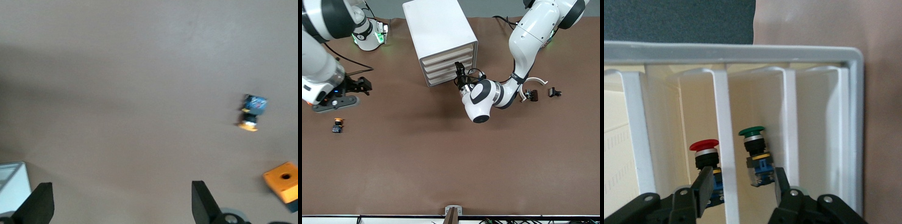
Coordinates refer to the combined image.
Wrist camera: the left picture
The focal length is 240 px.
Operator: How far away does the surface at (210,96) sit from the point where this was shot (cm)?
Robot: roughly 54 cm
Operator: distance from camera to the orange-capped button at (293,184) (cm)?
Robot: roughly 55 cm
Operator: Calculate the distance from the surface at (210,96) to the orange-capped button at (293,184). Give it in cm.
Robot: roughly 27 cm
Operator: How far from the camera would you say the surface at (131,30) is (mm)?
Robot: roughly 485 mm
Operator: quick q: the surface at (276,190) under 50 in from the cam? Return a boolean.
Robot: true
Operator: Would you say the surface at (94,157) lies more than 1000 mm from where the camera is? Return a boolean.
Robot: false
